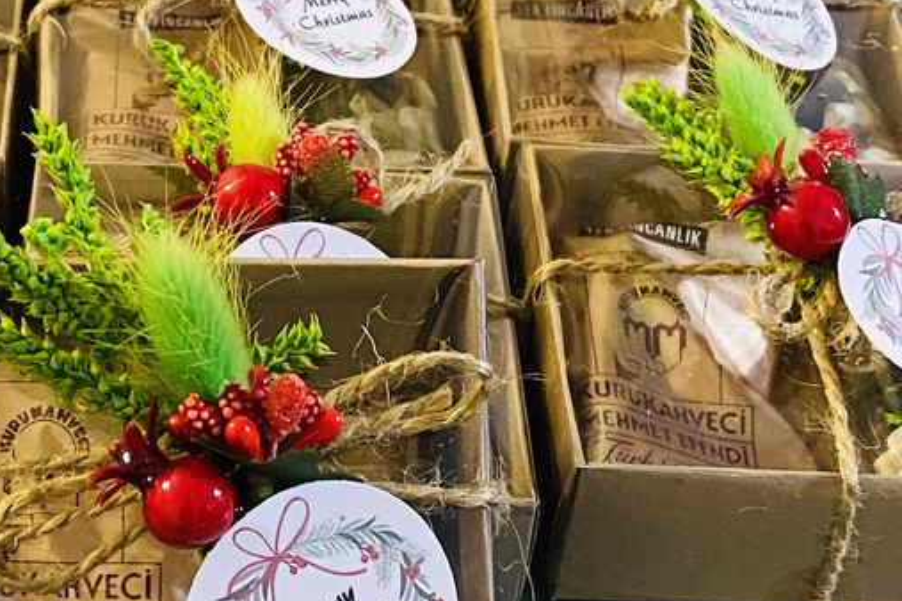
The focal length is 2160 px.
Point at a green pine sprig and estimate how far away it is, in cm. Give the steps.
Pixel: (692, 139)
Edges: (636, 82), (742, 189)
Span in pixels = √((742 - 636)² + (189 - 82)²) = 151 px
Real span ≈ 3.1 cm
Distance from the camera = focal length × real span / span in pixels = 2160 × 3.1 / 151 = 44.3 cm
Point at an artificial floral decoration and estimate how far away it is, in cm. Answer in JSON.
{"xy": [146, 349], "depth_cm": 36.4}
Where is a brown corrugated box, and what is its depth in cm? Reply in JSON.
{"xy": [267, 303], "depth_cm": 37.8}
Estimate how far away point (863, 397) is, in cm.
44.3
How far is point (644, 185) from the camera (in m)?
0.479
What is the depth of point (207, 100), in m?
0.461
